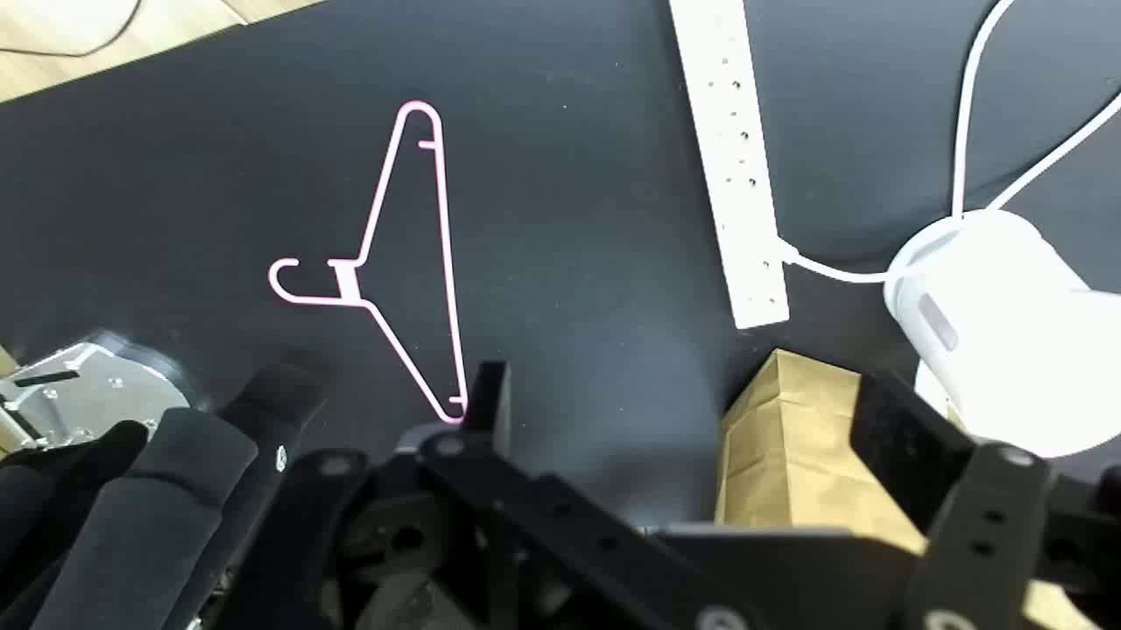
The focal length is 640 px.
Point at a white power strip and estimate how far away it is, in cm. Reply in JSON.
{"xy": [736, 166], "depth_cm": 55.0}
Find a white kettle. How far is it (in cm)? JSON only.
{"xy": [998, 351], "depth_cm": 47.9}
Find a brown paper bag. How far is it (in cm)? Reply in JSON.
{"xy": [787, 438], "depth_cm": 58.4}
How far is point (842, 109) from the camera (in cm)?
53.6
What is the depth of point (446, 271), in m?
0.664
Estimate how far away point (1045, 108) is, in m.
0.521
